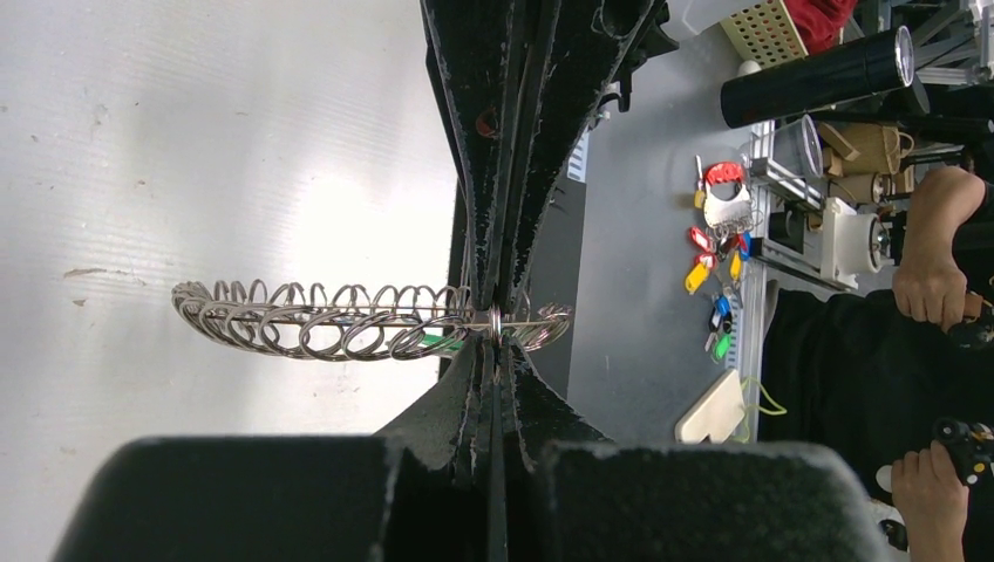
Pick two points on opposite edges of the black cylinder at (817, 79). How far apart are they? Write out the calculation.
Physical size ≈ 6.4 cm
Edge pixels: (811, 56), (824, 104)
Apparent size = √((824 − 811)² + (104 − 56)²) = 50 px
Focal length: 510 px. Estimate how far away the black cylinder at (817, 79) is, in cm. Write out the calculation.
Depth = focal length × physical size ÷ apparent size = 510 × 6.4 ÷ 50 = 65.3 cm
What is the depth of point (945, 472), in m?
0.686
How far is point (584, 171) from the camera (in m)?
0.528
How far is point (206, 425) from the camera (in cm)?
30.6
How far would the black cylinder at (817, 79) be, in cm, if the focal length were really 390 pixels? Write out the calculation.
Depth = focal length × physical size ÷ apparent size = 390 × 6.4 ÷ 50 = 49.9 cm
